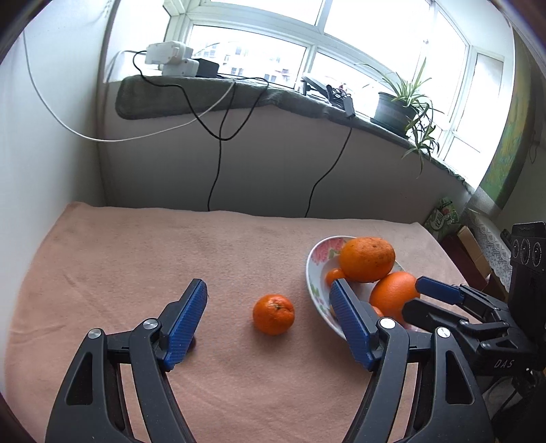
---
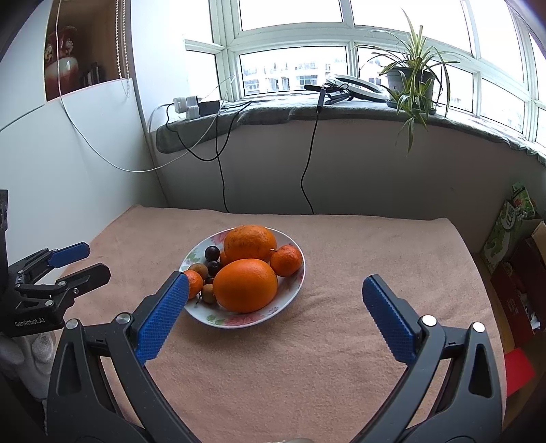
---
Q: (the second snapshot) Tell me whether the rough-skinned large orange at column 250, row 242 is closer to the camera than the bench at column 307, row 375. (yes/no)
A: no
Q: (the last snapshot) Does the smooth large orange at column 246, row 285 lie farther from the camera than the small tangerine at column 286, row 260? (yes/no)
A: no
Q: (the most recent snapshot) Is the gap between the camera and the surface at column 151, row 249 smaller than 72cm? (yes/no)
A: yes
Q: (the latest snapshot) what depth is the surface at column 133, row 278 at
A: 30.4cm
